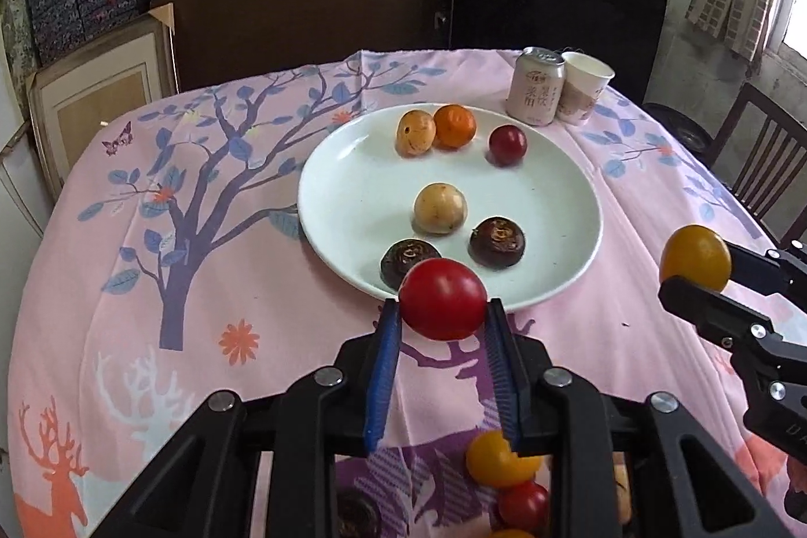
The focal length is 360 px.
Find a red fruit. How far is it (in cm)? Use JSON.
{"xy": [441, 296], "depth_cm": 11.2}
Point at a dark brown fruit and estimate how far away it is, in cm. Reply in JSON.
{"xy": [496, 244], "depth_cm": 25.8}
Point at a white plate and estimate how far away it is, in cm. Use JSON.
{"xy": [358, 192], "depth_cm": 30.9}
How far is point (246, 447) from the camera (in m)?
0.060
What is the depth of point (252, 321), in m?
0.219
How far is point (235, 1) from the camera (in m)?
0.754
